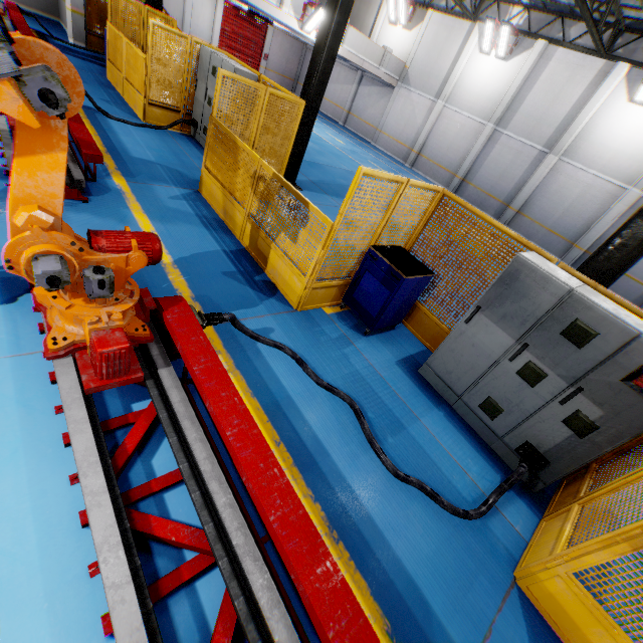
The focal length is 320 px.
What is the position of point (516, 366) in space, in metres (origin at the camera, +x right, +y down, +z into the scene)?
(2.41, 0.55, 3.97)

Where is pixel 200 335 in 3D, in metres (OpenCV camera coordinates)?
(-1.17, 0.13, 3.11)

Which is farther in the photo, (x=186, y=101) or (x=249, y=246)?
(x=186, y=101)

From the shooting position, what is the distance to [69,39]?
1241cm

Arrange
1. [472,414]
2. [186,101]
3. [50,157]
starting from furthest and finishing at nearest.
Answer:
[186,101] → [472,414] → [50,157]

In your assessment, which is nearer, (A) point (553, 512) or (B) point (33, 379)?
(B) point (33, 379)

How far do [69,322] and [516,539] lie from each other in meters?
4.93

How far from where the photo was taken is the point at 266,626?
79.2 inches

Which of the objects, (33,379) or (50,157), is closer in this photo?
(50,157)

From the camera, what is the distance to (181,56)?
8430 millimetres

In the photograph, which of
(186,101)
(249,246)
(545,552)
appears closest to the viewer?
(545,552)

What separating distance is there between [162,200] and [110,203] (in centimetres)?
94

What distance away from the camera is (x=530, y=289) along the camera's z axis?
12.3 ft

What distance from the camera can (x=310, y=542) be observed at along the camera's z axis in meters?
2.13

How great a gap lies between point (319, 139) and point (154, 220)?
49.2 ft

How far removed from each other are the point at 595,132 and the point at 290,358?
20.1m

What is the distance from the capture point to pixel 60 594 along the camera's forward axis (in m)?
1.97

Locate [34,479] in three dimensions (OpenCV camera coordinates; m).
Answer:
(-2.07, 1.14, 2.32)

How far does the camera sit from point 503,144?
18359mm

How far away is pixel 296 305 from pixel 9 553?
378 cm

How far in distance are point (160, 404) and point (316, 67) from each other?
852 cm

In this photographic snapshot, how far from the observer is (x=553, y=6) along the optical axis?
1559 centimetres

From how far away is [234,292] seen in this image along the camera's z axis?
4793 millimetres
